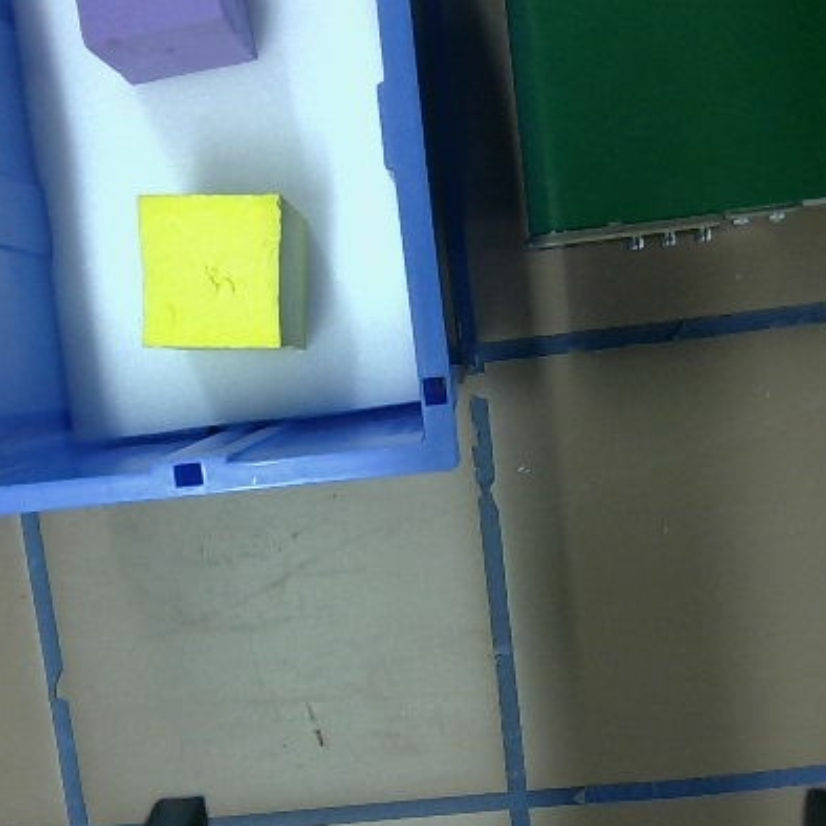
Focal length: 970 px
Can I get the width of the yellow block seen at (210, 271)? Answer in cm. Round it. 7 cm
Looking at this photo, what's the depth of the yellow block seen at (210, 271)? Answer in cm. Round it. 41 cm
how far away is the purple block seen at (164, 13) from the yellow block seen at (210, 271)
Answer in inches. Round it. 4 in
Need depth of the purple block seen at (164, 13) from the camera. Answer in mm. 400 mm
